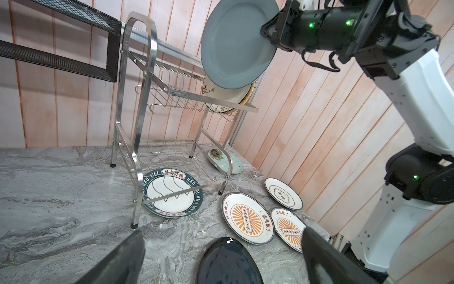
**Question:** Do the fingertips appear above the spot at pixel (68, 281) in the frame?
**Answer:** Yes.

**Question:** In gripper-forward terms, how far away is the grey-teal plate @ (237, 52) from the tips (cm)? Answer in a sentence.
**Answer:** The forward offset of the grey-teal plate @ (237, 52) from the gripper's fingertips along the approach axis is 42.2 cm.

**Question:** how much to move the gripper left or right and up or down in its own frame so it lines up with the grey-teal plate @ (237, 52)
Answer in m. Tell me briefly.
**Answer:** It's 0.045 m to the right and 0.106 m up.

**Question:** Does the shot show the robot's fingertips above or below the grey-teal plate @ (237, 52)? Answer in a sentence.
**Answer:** In the shot, the robot's fingertips are below the grey-teal plate @ (237, 52).

